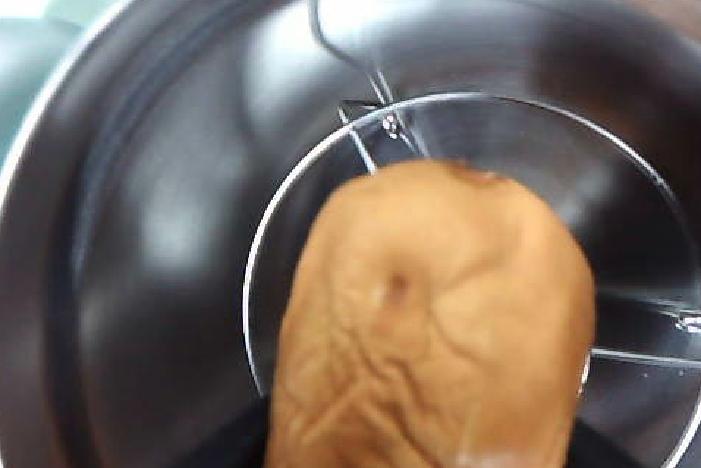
Straight-line range from the fingertips to the potato: 1.8 inches.
